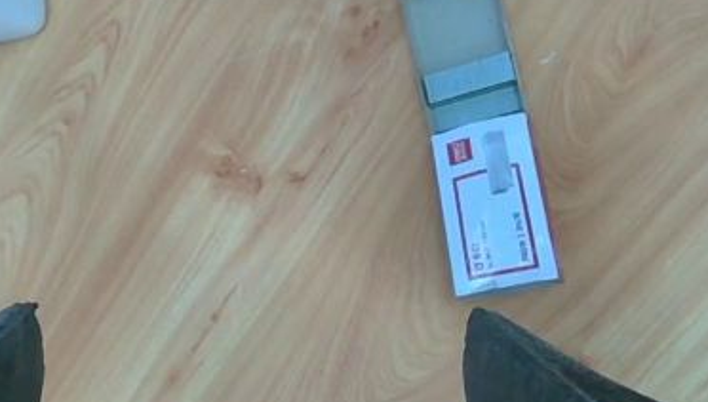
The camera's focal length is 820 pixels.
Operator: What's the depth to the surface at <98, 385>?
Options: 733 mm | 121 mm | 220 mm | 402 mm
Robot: 402 mm
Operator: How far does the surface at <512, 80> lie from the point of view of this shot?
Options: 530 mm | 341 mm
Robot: 341 mm
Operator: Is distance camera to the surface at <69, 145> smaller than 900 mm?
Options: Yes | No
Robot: Yes
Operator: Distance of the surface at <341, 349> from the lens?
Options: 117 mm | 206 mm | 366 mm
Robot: 366 mm
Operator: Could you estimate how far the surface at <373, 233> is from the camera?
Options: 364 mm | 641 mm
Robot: 364 mm
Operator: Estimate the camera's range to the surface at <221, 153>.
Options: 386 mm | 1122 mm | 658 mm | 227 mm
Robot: 386 mm
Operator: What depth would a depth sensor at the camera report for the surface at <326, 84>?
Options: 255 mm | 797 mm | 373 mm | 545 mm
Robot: 373 mm
